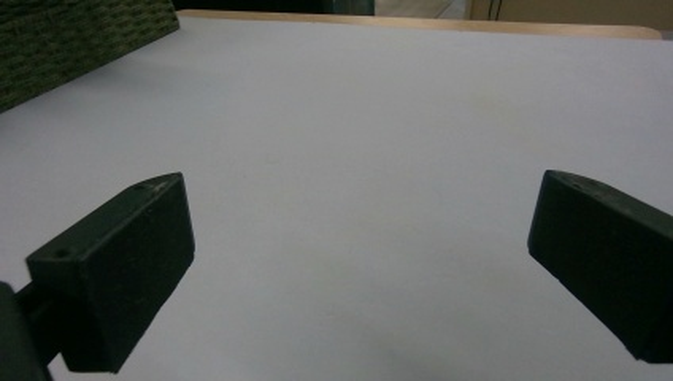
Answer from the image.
Could you tell me how far apart the point at (386, 30) and the point at (534, 227) really are? Answer in a sentence. Answer: The real-world distance between the point at (386, 30) and the point at (534, 227) is approximately 40.2 cm.
What's the camera's distance to the point at (76, 40)? Answer in a sentence. Answer: The scene depth at the point at (76, 40) is 41.8 cm.
What is the distance between the point at (334, 64) and the point at (351, 226), measured point to point? Answer in a sentence. Answer: A string stretched from the point at (334, 64) to the point at (351, 226) would measure 23.5 cm.
quick check: the point at (532, 89) or the point at (334, 64) closer to cam? Answer in a sentence. Answer: Of the point at (532, 89) and the point at (334, 64), nearest the camera position is the point at (532, 89).
depth from camera for the point at (386, 30)
Answer in a sentence. Answer: The point at (386, 30) appears at a camera distance of 43.3 cm.
what's the real distance the point at (76, 40) to the point at (294, 319)
Answer in a sentence. Answer: Taking depth into account, the point at (76, 40) and the point at (294, 319) are 46.2 cm apart.
